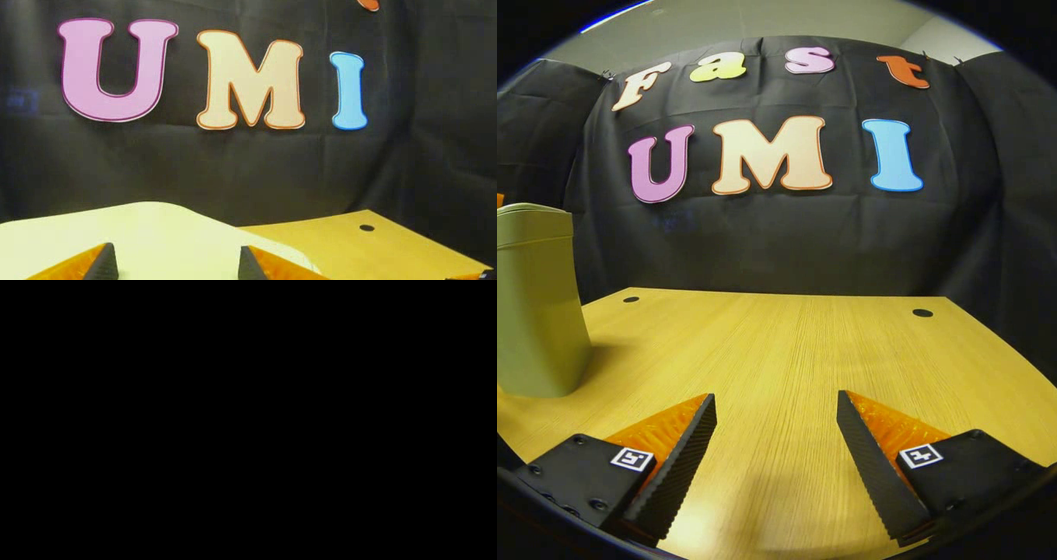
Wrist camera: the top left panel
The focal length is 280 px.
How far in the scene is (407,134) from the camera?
946 mm

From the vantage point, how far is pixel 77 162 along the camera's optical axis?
0.570m

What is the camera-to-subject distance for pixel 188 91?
655 mm

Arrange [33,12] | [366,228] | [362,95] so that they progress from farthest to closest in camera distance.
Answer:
[362,95] → [366,228] → [33,12]

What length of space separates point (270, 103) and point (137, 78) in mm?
359

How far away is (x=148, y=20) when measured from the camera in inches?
23.27

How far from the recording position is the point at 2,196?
1.620 feet

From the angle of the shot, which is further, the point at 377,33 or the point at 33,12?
the point at 377,33

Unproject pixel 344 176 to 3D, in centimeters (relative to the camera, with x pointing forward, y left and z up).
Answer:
(89.8, -33.4, -13.6)

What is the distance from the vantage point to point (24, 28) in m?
0.461

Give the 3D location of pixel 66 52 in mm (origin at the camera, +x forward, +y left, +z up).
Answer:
(518, 419, 241)

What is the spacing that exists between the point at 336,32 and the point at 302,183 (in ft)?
1.864

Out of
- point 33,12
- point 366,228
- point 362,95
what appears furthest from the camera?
point 362,95

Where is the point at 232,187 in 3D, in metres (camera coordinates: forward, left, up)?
(0.741, 0.039, -0.148)

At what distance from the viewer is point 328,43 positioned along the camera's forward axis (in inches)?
32.76

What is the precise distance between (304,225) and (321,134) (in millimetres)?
316

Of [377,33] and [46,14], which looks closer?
[46,14]

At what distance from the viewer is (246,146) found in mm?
737

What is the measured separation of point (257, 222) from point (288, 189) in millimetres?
142

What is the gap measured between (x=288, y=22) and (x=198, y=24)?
290mm

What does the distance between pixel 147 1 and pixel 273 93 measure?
0.437 metres

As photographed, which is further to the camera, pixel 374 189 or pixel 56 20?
pixel 374 189

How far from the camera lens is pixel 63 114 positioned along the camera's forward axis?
21.32 inches
